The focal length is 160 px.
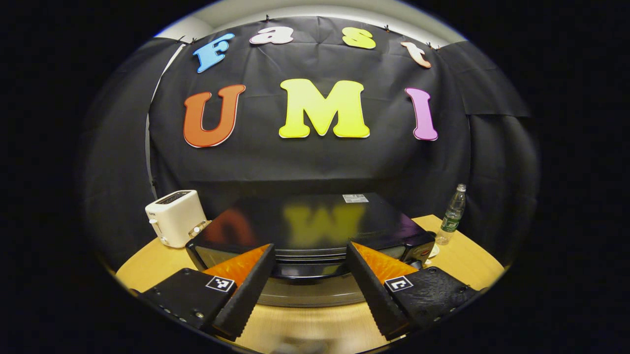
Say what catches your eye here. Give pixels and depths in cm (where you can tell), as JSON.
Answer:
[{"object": "clear bottle", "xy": [453, 215]}, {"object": "black electric oven", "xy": [315, 221], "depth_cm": 20.7}, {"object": "white toaster", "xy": [174, 218]}, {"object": "wooden table", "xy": [147, 265]}]

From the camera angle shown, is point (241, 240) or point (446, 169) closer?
point (241, 240)

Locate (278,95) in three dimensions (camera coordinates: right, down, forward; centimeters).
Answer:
(-12.2, -34.5, 47.2)

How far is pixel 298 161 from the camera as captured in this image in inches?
20.08

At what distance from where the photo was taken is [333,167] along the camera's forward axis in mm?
521

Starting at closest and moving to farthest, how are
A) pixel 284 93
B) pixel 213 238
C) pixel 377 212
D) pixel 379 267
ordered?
1. pixel 379 267
2. pixel 213 238
3. pixel 377 212
4. pixel 284 93

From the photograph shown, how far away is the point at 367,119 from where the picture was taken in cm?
50.8

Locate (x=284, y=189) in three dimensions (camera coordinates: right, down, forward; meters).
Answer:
(-0.096, 0.034, 0.514)

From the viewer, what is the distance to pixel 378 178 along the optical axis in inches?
21.13

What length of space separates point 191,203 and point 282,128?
417mm

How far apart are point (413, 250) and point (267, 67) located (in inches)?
28.90

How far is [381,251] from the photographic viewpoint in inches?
5.42

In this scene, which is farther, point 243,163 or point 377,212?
point 243,163

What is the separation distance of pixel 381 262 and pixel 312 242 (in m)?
0.084

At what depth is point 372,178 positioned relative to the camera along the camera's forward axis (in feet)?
1.752

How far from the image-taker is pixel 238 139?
0.484 meters

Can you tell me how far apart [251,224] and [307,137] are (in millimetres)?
388

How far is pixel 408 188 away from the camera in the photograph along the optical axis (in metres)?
0.560
